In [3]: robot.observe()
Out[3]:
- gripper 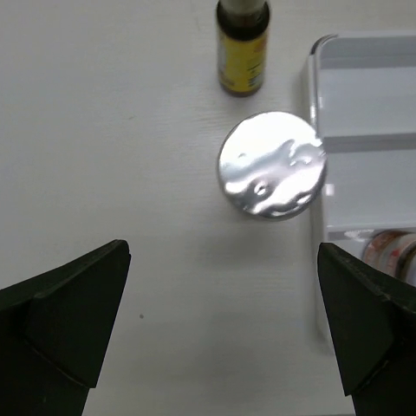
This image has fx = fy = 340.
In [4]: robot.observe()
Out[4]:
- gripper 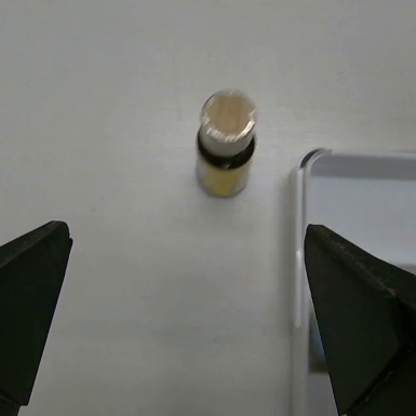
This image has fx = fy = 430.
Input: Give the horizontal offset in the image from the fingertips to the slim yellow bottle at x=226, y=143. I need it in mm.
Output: 19 right
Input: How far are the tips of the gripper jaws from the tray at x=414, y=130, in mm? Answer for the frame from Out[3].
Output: 259
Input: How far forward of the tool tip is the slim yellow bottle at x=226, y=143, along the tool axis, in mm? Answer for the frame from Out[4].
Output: 73
